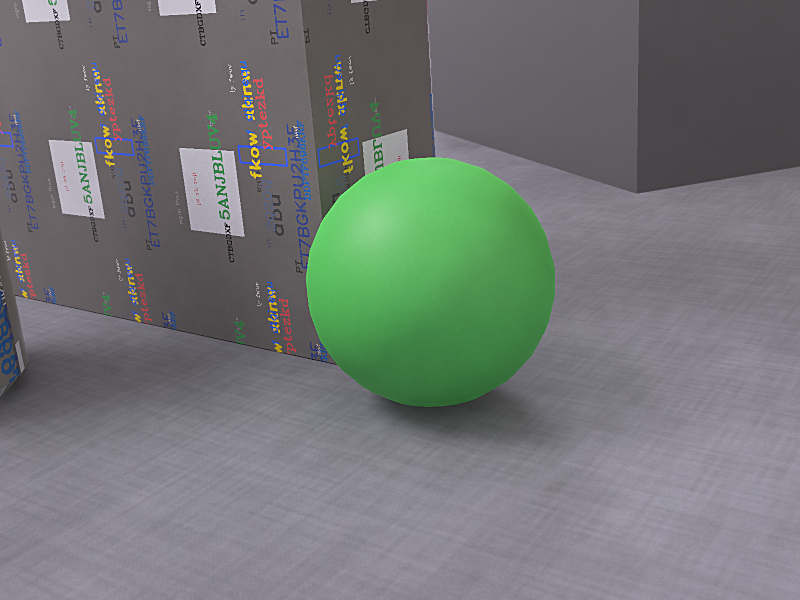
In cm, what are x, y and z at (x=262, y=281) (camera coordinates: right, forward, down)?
(-4.3, 30.1, -0.6)

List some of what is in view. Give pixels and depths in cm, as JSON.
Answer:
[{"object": "ball", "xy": [430, 282], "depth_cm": 22.4}]

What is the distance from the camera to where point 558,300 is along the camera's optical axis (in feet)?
1.103

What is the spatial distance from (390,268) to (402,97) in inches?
3.78

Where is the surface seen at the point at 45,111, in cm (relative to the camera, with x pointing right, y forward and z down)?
(-12.5, 33.7, -6.7)

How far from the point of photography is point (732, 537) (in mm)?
194

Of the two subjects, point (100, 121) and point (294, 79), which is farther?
point (100, 121)

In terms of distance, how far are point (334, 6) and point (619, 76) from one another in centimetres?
24.1

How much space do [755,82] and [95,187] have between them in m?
0.332

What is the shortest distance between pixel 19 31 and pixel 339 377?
17.0cm

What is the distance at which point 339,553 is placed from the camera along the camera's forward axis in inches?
7.81

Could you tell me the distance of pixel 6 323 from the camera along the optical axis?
0.282 meters

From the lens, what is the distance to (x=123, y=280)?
0.341 metres

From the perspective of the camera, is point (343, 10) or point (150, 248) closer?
point (343, 10)

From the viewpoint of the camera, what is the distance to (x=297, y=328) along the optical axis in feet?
0.978

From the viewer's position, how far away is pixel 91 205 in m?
0.339

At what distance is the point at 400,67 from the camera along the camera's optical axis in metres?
0.300

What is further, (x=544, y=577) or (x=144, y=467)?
(x=144, y=467)
